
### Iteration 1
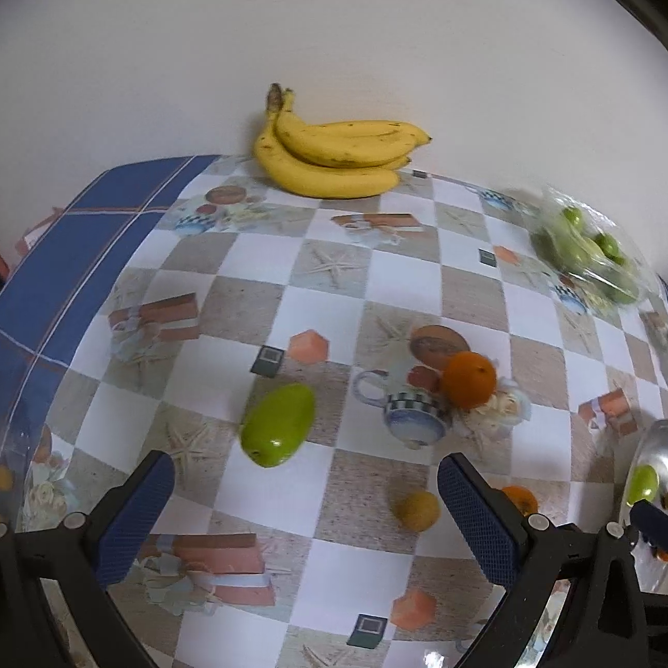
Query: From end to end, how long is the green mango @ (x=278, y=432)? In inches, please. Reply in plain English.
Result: Estimated 2.2 in.
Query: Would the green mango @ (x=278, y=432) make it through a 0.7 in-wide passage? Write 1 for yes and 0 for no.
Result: 0

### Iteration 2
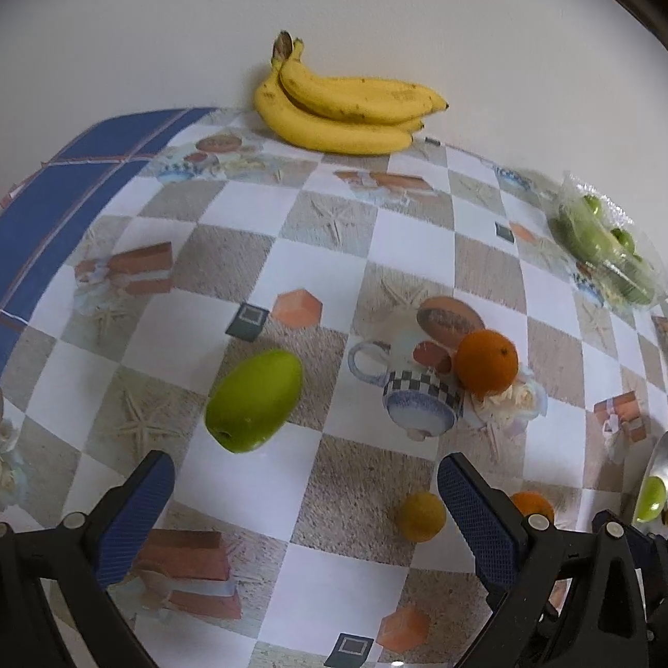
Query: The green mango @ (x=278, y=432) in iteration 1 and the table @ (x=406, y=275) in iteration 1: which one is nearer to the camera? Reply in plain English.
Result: The green mango sits closer.
